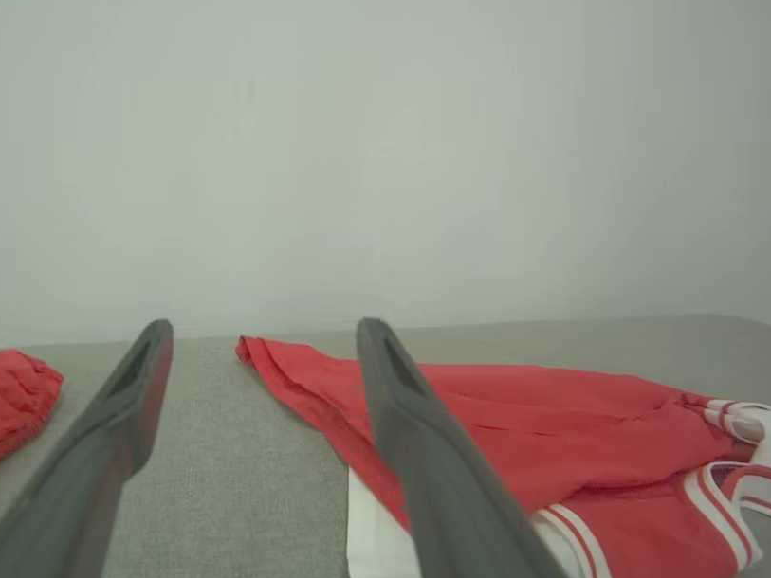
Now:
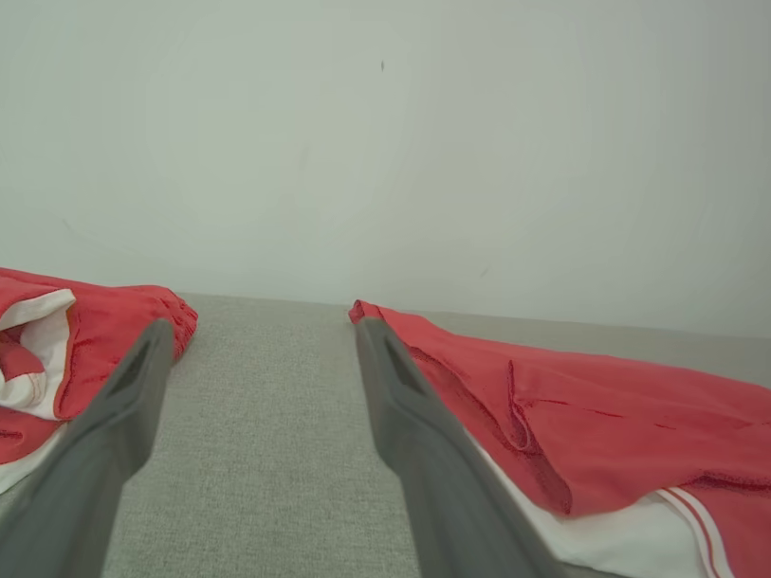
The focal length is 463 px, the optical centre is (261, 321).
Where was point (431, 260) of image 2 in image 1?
[322, 277]
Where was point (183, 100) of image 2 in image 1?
[40, 137]
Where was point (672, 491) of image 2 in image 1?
[553, 509]
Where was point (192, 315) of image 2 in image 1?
[56, 377]
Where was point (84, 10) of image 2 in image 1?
out of view
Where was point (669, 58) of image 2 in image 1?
[515, 64]
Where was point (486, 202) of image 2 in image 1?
[366, 215]
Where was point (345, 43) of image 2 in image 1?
[205, 68]
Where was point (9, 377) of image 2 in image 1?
out of view
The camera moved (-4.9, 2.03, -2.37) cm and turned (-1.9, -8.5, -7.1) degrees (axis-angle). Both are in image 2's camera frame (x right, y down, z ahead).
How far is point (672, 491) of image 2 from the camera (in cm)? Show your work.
Match in image 1: (553, 509)
Lens distortion: too large to triangulate
Depth ~ 24.7 cm
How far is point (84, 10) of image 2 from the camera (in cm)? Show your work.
Match in image 1: out of view, so can't triangulate
Depth ~ 54.4 cm
